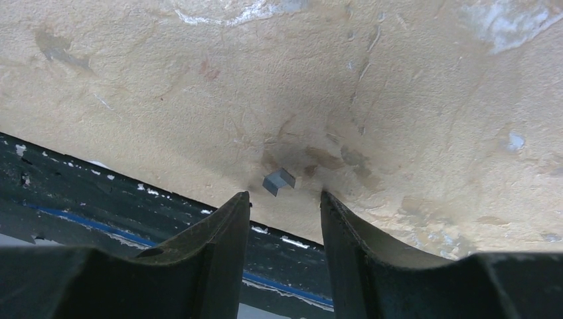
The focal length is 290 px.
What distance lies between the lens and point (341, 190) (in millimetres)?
144

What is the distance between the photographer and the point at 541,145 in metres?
0.108

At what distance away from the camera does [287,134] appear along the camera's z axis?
0.126 metres

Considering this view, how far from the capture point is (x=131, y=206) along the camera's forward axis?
0.602 feet

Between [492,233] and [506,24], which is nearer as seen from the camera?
[506,24]

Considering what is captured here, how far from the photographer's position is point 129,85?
0.123 m

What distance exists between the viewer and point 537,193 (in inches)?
4.88

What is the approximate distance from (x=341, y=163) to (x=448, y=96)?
0.166ft

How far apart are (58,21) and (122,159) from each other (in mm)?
71

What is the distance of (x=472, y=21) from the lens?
0.085 m

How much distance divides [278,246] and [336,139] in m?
0.094

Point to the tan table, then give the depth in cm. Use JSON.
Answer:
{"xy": [398, 100], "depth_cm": 10.6}

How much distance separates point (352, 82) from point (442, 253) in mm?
121

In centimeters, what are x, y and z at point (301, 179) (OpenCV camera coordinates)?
(0.7, 0.8, 14.4)

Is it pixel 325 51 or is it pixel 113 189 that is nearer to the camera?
pixel 325 51

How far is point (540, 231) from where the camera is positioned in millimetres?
139

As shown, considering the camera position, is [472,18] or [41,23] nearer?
[472,18]

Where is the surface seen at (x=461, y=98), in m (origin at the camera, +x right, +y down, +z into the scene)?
(0.062, -0.023, 0.101)
